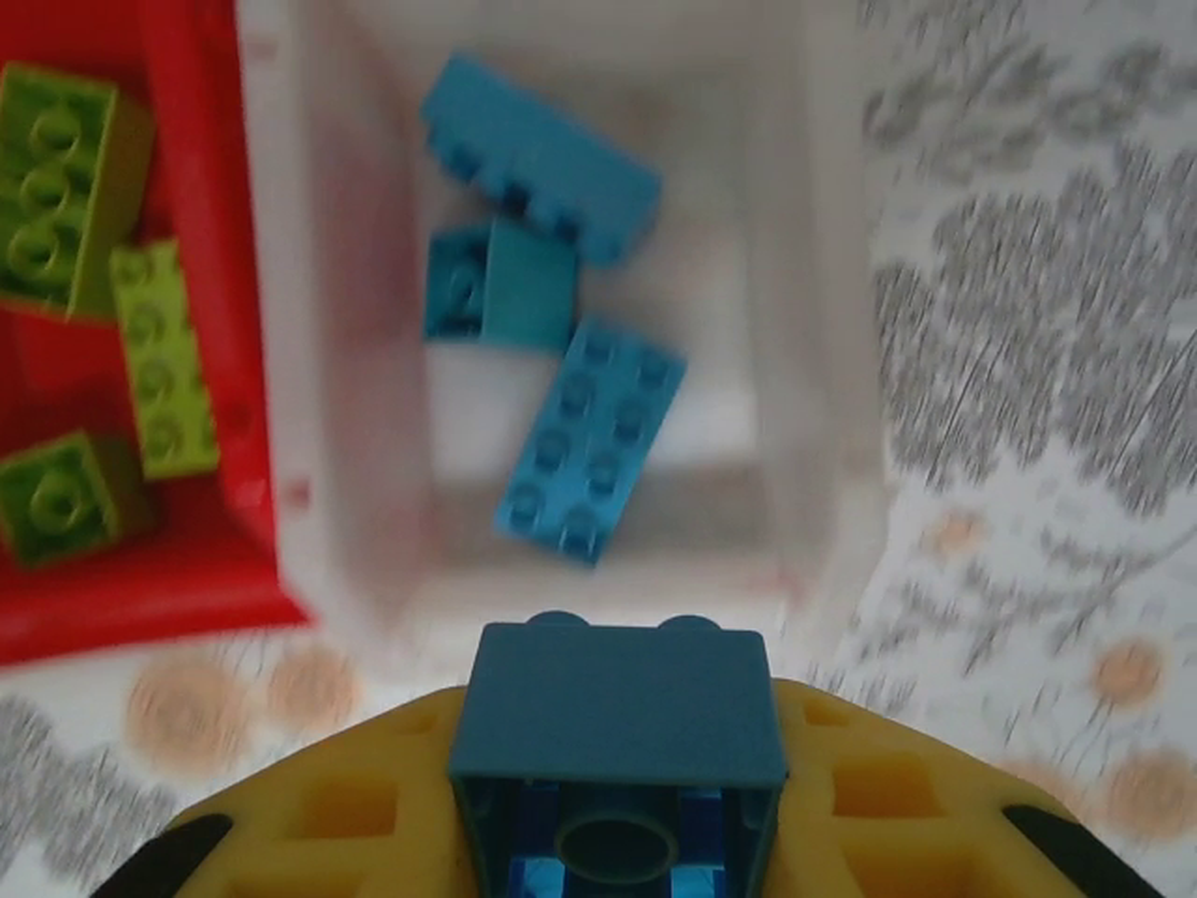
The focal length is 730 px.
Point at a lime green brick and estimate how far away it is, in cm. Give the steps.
Location: (77, 141)
Opposite edges: (77, 77), (77, 318)
Size in pixels = 318 − 77 = 241 px
Actual size ≈ 6.5 cm
Depth = focal length × actual size / size in pixels = 730 × 6.5 / 241 = 19.7 cm
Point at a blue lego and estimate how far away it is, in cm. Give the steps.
Location: (618, 762)
Opposite edges: (451, 754), (784, 754)
Size in pixels = 784 − 451 = 333 px
Actual size ≈ 2.9 cm
Depth = focal length × actual size / size in pixels = 730 × 2.9 / 333 = 6.4 cm
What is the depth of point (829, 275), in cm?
14.1
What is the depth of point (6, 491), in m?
0.20
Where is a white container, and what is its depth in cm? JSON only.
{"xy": [754, 522], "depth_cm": 21.8}
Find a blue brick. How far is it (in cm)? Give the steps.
Location: (612, 391)
Opposite edges: (543, 545), (637, 337)
Size in pixels = √((637 − 543)² + (545 − 337)²) = 228 px
Actual size ≈ 6.2 cm
Depth = focal length × actual size / size in pixels = 730 × 6.2 / 228 = 19.9 cm
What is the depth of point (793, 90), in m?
0.15
